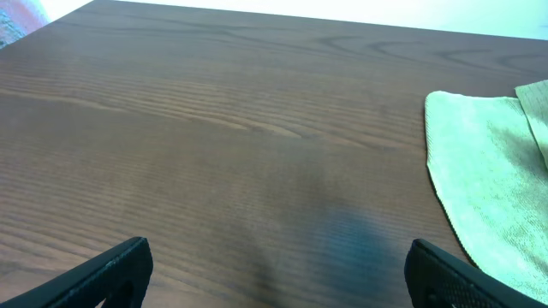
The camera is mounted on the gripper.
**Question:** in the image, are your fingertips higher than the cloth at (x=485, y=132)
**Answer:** No.

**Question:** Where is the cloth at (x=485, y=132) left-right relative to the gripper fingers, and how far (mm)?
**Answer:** Best guess: 250 mm right.

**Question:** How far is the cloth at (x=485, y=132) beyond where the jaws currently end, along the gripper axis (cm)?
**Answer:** 23.5 cm forward.

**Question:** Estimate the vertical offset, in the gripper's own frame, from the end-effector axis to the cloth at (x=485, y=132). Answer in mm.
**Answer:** You'd move 48 mm down.

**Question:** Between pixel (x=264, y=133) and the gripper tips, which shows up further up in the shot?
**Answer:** Pixel (x=264, y=133) is further up in the shot.

